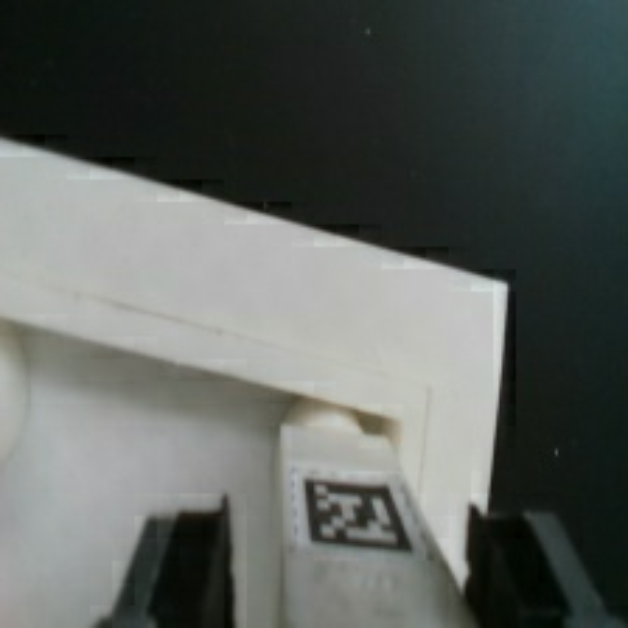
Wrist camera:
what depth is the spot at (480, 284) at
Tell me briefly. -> 13 cm, roughly.
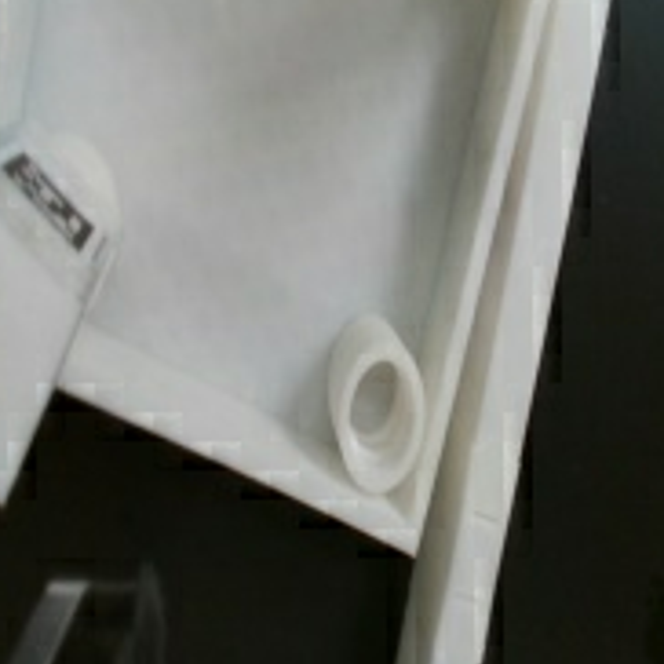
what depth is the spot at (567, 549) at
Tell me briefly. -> 27 cm, roughly.
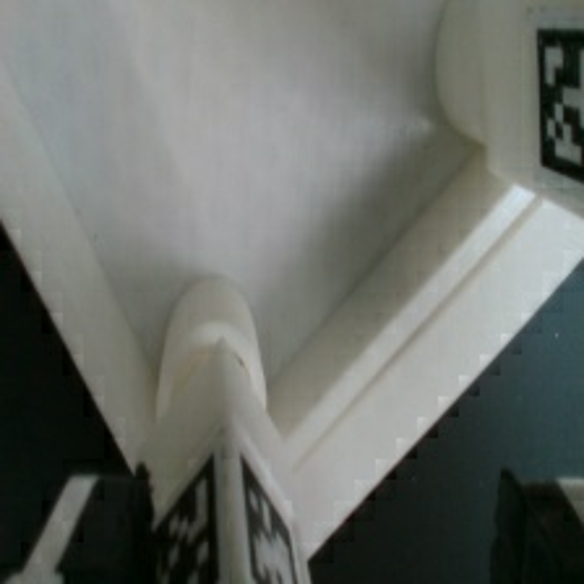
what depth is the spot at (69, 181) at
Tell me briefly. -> 13 cm, roughly.
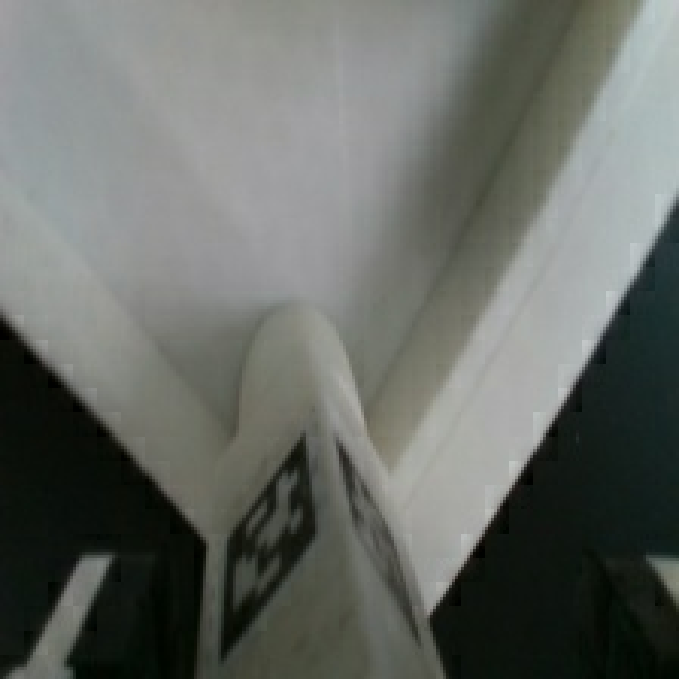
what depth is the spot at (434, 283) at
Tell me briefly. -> 15 cm, roughly.
